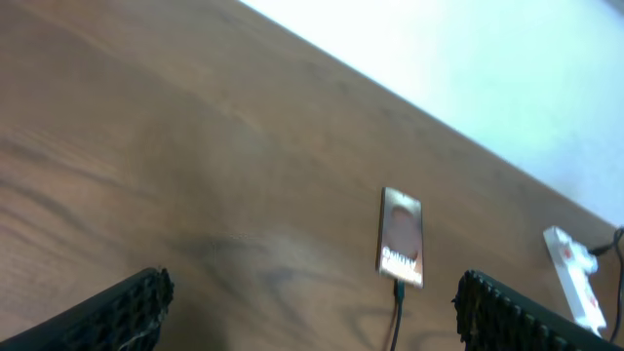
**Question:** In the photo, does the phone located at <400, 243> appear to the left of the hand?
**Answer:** No.

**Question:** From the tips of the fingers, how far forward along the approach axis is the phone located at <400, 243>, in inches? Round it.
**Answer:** 13

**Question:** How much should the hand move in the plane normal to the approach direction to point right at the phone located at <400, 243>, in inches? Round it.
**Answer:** right: 5; down: 9

